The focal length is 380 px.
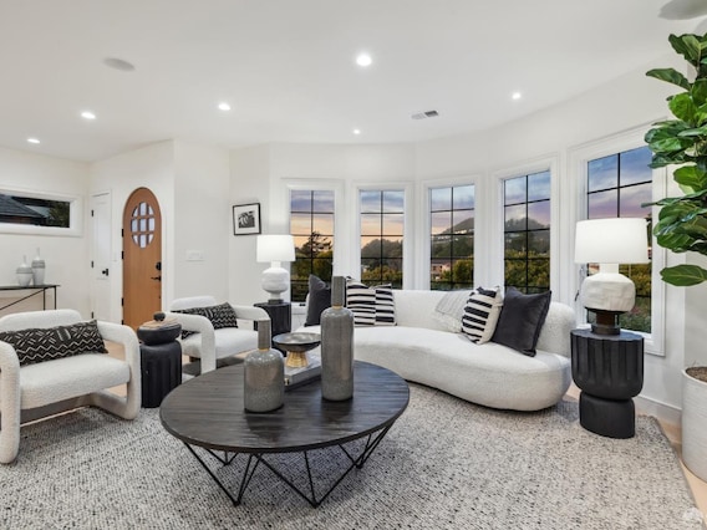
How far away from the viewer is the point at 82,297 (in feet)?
19.7

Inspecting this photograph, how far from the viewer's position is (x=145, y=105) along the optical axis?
12.4ft

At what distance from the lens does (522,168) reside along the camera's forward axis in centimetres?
398

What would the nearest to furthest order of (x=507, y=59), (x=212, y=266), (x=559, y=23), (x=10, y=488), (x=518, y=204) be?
(x=10, y=488)
(x=559, y=23)
(x=507, y=59)
(x=518, y=204)
(x=212, y=266)

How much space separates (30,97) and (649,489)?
5.42 metres

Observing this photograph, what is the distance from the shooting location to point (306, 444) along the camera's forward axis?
1.42 m

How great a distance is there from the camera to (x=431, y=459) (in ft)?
6.79

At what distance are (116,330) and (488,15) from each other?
3175 millimetres

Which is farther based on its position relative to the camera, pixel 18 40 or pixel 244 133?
pixel 244 133

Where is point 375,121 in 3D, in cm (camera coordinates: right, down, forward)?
(24, -154, 409)

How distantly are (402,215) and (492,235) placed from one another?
1175mm

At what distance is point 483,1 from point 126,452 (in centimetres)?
330

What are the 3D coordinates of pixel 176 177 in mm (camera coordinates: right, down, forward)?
(-2170, -1078, 4784)

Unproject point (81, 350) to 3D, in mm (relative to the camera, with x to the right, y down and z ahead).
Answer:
(-1860, 585, 2697)

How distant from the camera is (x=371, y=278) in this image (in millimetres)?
5002

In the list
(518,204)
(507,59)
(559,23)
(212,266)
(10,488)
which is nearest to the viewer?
(10,488)

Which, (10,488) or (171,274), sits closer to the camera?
(10,488)

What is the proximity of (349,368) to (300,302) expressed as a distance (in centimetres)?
326

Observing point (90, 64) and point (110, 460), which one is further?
point (90, 64)

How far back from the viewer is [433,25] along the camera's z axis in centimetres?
242

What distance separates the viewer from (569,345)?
2.79 meters

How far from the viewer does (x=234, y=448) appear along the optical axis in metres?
1.40

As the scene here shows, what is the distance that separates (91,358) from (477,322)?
2.78 metres
